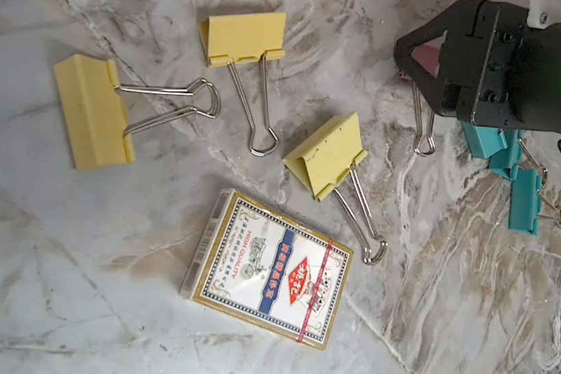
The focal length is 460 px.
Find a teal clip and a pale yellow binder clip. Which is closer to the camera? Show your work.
Teal clip: at (487, 141), depth ≈ 36.2 cm
Pale yellow binder clip: at (102, 132), depth ≈ 22.3 cm
Comparison: 22.3 < 36.2
Answer: pale yellow binder clip
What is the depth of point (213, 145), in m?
0.264
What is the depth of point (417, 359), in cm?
33.0
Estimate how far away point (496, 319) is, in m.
0.377
